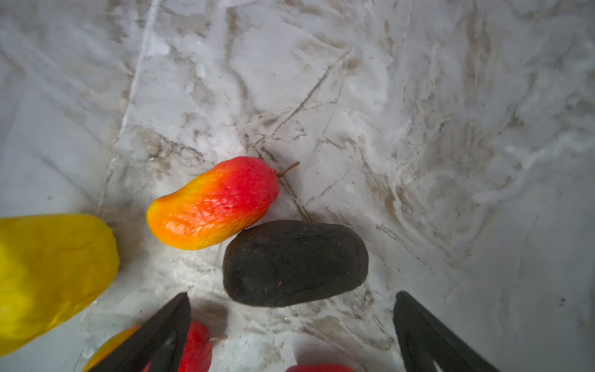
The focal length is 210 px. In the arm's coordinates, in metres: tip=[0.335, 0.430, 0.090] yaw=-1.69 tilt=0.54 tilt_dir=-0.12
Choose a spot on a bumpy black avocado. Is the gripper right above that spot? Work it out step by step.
Bumpy black avocado: pixel (290, 262)
Spot straight below the gripper: (290, 279)
Error right in the picture: about 0.000 m
Error up in the picture: about 0.009 m
Picture right, in the arm's axes = (cos(yaw), sin(yaw)) = (cos(-1.69), sin(-1.69)) = (-0.119, -0.993)
Picture up, in the arm's axes = (-sin(yaw), cos(yaw)) = (0.993, -0.119)
Move = error right * picture right + error up * picture up = 0.000 * (-0.119, -0.993) + 0.009 * (0.993, -0.119) = (0.009, -0.001) m
New position = tip + move = (0.335, 0.430) + (0.009, -0.001) = (0.344, 0.429) m
Distance to move = sqrt(0.009^2 + (-0.001)^2) = 0.009 m
Lined up (within 0.02 m)? 0.009 < 0.02, so yes
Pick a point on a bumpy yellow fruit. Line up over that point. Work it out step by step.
Bumpy yellow fruit: pixel (59, 251)
Spot straight below the gripper: (290, 279)
Error right in the picture: about -0.124 m
Error up in the picture: about 0.018 m
Picture right, in the arm's axes = (cos(yaw), sin(yaw)) = (cos(-1.69), sin(-1.69)) = (-0.119, -0.993)
Picture up, in the arm's axes = (-sin(yaw), cos(yaw)) = (0.993, -0.119)
Move = error right * picture right + error up * picture up = -0.124 * (-0.119, -0.993) + 0.018 * (0.993, -0.119) = (0.033, 0.121) m
New position = tip + move = (0.335, 0.430) + (0.033, 0.121) = (0.368, 0.551) m
Distance to move = sqrt(0.033^2 + 0.121^2) = 0.125 m
Already lined up (within 0.02 m)? 0.125 >= 0.02, so no
